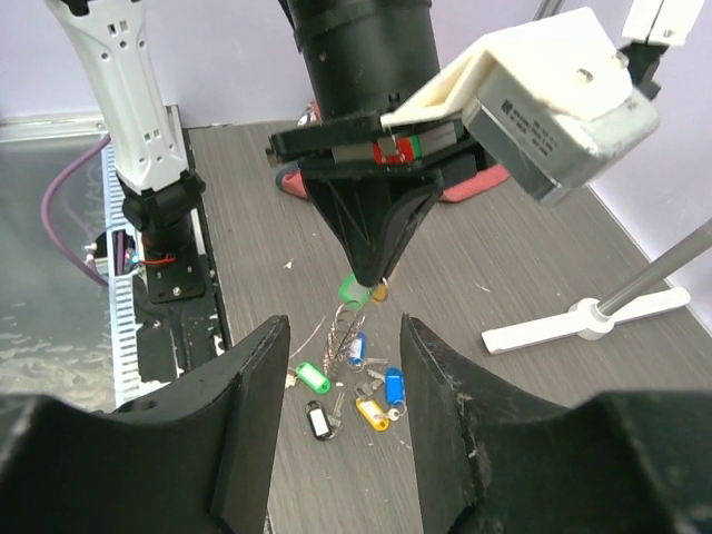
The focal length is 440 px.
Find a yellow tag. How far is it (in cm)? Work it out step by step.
Pixel: (369, 408)
Endpoints: (362, 400), (385, 428)
Size in pixels = sqrt((385 - 362)**2 + (428 - 400)**2) = 36 px
Actual size ~ 4.3 cm
Distance from the camera = focal length * actual size / size in pixels = 440 * 4.3 / 36 = 52.6 cm
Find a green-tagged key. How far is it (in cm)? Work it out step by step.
Pixel: (309, 375)
Endpoints: (299, 364), (328, 392)
Size in pixels = sqrt((328 - 299)**2 + (392 - 364)**2) = 40 px
Actual size ~ 4.9 cm
Distance from the camera = focal length * actual size / size in pixels = 440 * 4.9 / 40 = 53.9 cm
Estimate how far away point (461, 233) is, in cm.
71.4
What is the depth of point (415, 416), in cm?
11.1
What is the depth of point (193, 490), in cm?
6.2
